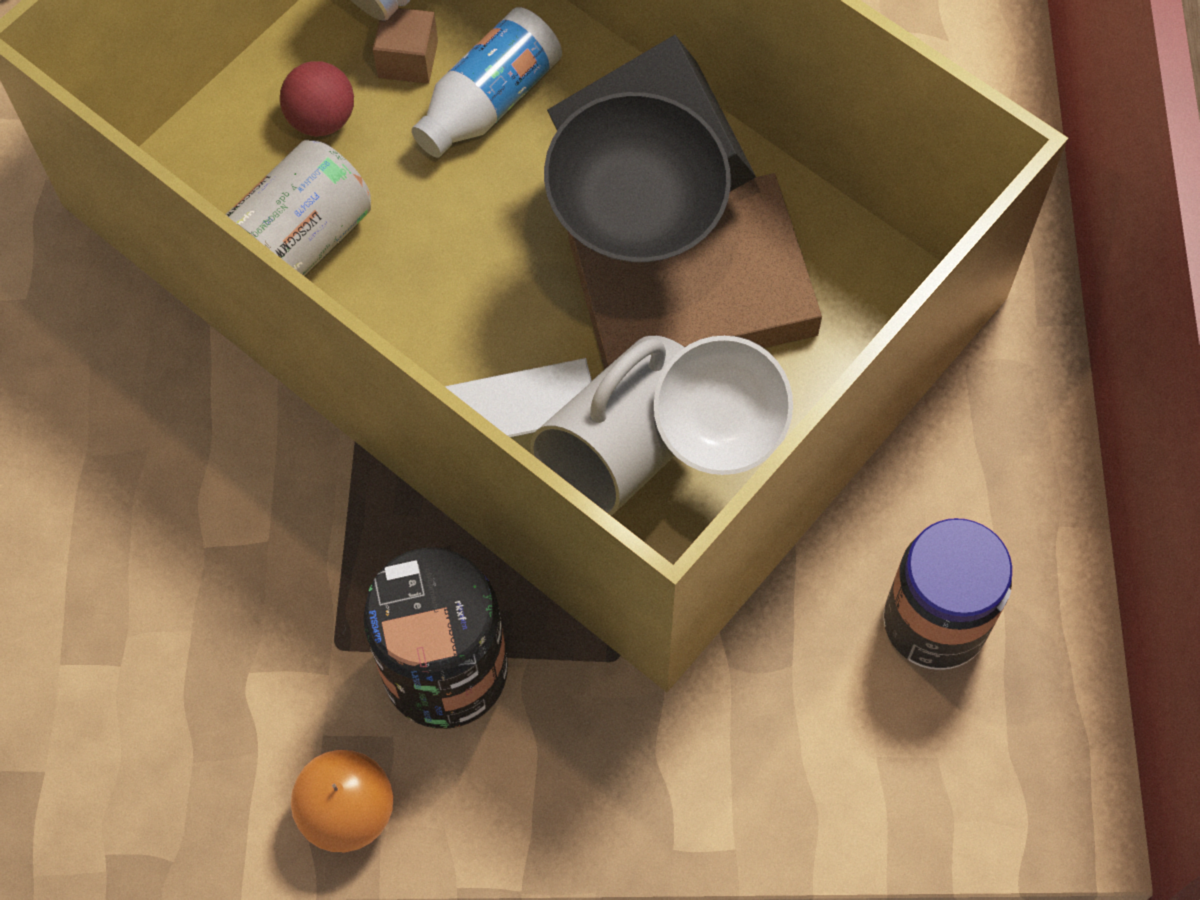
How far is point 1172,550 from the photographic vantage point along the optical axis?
126.5 cm

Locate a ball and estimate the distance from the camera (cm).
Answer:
(316, 98), 150.8 cm

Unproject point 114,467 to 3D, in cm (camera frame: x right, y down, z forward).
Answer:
(-35.1, 1.3, 144.8)

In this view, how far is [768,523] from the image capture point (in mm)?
1291

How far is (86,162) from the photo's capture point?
4.547ft

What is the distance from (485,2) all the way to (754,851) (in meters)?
0.709

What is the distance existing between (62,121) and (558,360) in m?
0.387

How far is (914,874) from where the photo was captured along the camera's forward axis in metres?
1.326

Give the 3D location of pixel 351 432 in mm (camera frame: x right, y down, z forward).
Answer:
(-179, -13, 1441)

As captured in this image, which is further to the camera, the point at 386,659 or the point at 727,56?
the point at 727,56

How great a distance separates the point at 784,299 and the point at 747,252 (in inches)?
1.85

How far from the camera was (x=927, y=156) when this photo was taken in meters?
1.411

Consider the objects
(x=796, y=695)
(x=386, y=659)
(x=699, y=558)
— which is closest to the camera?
(x=699, y=558)

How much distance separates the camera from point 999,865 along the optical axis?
4.356 feet

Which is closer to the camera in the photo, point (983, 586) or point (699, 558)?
point (699, 558)

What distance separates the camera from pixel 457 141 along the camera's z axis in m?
1.553

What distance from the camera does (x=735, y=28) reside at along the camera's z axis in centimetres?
146.0

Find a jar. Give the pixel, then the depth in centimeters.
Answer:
(948,593), 128.6 centimeters

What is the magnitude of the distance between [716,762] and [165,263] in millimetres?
531
